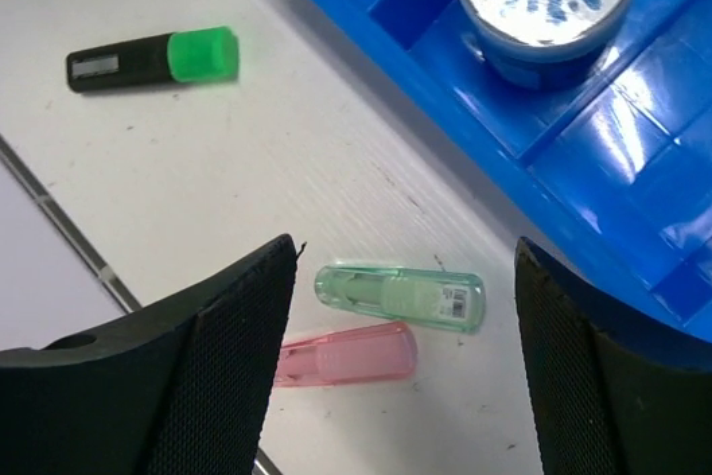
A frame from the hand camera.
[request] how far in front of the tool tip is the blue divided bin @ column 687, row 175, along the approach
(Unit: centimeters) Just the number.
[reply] 7.1
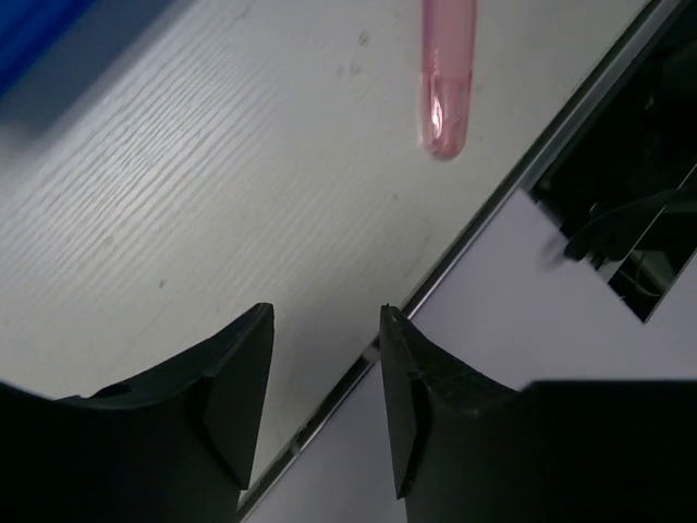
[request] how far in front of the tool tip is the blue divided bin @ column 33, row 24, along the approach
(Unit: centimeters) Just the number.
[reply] 9.3
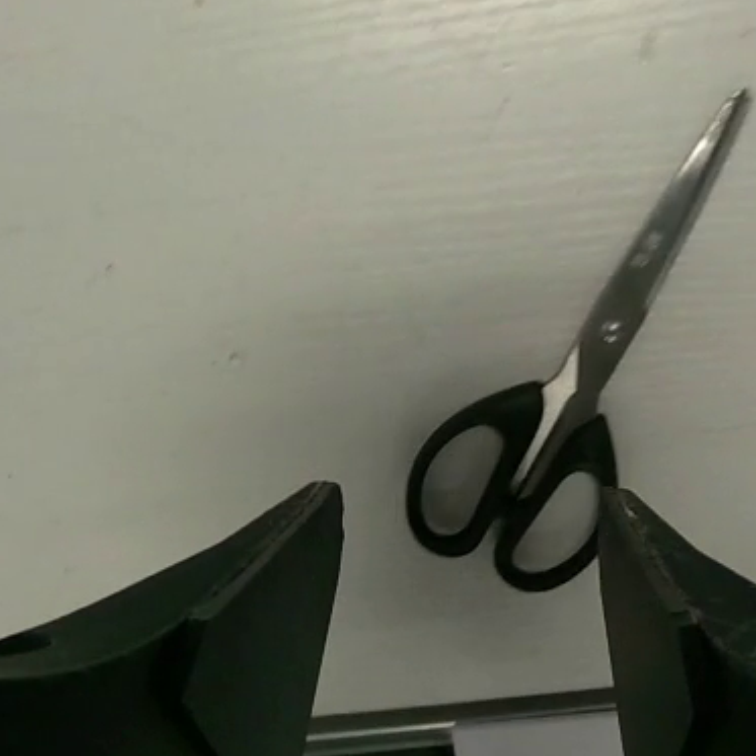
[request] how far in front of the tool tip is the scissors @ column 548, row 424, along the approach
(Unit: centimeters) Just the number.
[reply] 6.7
